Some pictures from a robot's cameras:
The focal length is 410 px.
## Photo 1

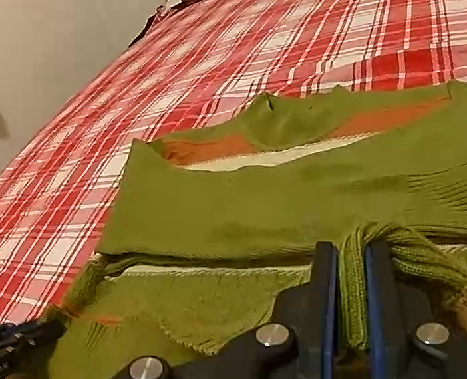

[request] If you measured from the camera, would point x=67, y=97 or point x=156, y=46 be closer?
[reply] point x=156, y=46
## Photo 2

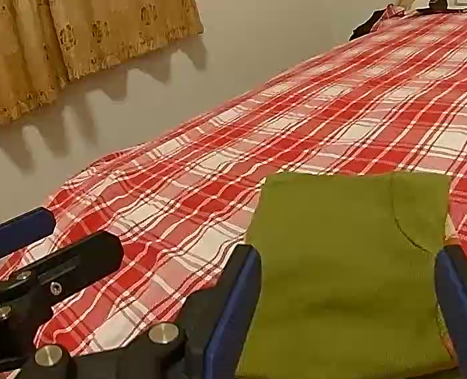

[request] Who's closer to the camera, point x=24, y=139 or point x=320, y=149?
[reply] point x=320, y=149
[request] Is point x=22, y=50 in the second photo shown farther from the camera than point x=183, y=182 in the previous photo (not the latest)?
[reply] yep
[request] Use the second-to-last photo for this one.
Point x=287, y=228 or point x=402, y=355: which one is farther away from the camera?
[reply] point x=287, y=228
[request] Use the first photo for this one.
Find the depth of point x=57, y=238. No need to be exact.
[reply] 54 cm
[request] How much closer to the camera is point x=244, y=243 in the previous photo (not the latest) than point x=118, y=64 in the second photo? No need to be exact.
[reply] 123 cm
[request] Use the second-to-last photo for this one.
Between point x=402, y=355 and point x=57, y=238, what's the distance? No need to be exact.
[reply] 54 cm
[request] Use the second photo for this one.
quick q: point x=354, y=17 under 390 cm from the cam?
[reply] yep
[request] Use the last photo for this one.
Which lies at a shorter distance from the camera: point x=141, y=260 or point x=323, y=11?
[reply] point x=141, y=260
